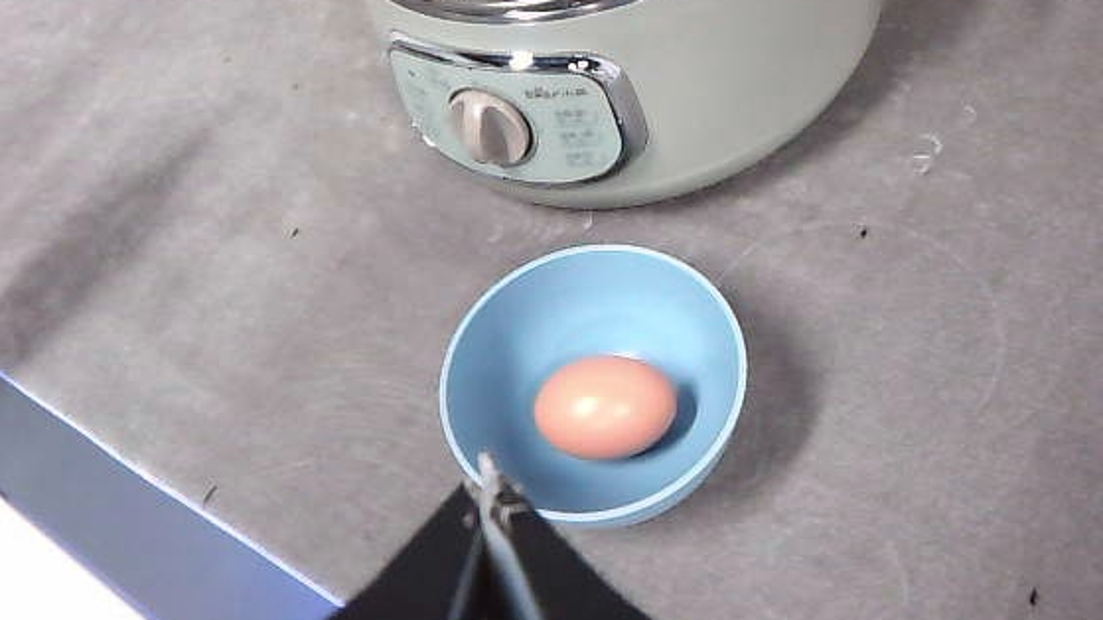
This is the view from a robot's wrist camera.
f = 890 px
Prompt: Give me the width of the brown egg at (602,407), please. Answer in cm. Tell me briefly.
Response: The width of the brown egg at (602,407) is 5.8cm.

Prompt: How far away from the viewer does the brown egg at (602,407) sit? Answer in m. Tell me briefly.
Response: The estimated depth of the brown egg at (602,407) from the camera is 0.348m.

